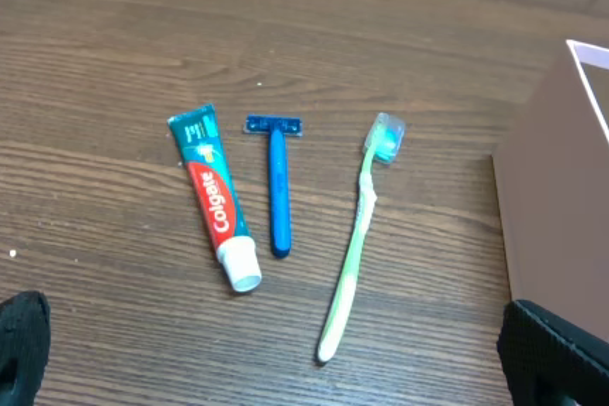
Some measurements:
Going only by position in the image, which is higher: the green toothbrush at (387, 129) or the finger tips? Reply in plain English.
The green toothbrush at (387, 129) is higher in the image.

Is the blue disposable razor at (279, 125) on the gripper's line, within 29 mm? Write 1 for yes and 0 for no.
0

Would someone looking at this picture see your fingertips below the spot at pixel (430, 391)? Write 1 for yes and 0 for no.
0.

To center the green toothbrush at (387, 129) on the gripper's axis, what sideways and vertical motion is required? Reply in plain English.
The in-plane displacement from the gripper axis to the green toothbrush at (387, 129) amounts to 83 mm to the right and 65 mm down.

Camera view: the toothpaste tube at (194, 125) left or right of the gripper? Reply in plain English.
Pretty sure it's left.

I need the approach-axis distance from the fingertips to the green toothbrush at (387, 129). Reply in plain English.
Around 249 mm forward.

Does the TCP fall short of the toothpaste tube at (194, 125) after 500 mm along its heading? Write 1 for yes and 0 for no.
0

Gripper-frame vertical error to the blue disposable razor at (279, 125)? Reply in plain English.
The up/down move of the end effector in its own frame that lines it up with the blue disposable razor at (279, 125) is 58 mm down.

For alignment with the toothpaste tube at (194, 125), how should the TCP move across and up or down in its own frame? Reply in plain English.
To line the gripper up with the toothpaste tube at (194, 125) in its own frame, it should move 58 mm to the left and 50 mm down.

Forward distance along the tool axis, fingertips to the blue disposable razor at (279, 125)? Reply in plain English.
That'd be 241 mm.

